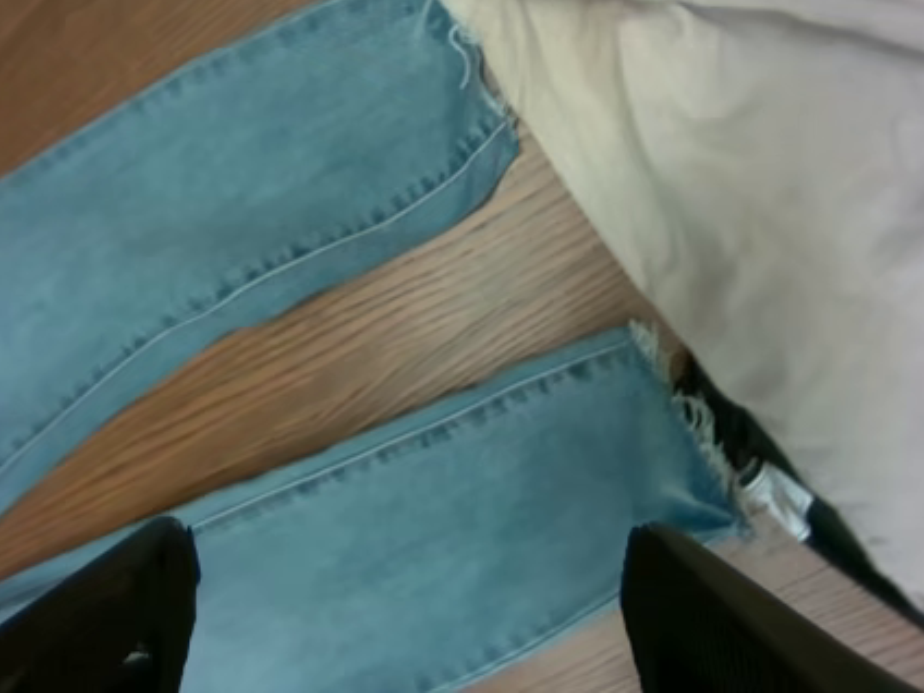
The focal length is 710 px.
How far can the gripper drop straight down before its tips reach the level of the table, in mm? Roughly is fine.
284 mm

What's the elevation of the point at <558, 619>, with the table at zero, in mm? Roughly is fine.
0 mm

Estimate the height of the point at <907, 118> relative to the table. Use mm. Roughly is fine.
28 mm

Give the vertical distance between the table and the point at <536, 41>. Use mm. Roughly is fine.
15 mm

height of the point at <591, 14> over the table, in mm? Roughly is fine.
19 mm

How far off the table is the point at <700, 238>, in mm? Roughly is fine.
30 mm

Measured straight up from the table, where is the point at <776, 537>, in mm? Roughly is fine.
0 mm

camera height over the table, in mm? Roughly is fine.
371 mm

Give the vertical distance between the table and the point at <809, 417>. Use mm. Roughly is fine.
41 mm

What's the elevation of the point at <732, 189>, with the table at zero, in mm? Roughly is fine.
32 mm

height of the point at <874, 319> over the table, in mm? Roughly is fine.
36 mm

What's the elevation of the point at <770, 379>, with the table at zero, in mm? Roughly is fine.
37 mm

